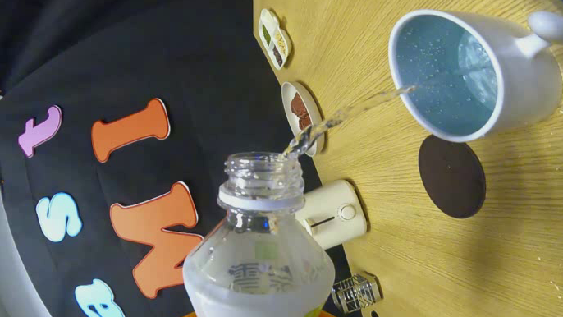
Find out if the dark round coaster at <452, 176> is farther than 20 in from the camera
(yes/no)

no

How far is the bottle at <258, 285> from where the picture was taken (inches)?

roughly 3.0 in

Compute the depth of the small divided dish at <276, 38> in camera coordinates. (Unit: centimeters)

roughly 56.8 cm

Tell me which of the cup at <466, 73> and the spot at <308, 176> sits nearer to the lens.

the cup at <466, 73>

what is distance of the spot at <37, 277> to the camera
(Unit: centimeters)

roughly 68.2 cm

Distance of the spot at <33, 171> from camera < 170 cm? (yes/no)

yes

